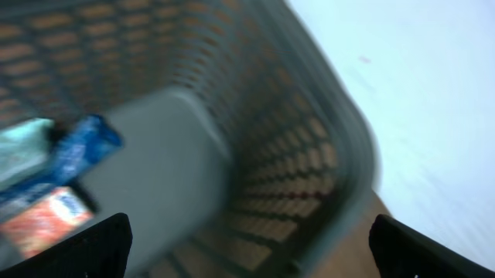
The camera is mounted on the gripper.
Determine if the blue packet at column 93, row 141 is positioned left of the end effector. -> yes
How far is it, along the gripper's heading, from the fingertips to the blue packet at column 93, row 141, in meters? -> 0.243 m
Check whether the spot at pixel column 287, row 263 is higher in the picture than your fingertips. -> no
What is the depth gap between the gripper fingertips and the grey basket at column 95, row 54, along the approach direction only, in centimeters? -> 21.7 cm
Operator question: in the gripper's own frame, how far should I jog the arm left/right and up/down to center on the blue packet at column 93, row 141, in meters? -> left by 0.219 m, down by 0.085 m
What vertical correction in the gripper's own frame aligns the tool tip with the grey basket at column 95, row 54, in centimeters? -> up by 3.6 cm
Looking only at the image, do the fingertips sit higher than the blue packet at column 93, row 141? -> no
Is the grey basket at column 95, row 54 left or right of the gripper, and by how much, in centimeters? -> left by 17.0 cm
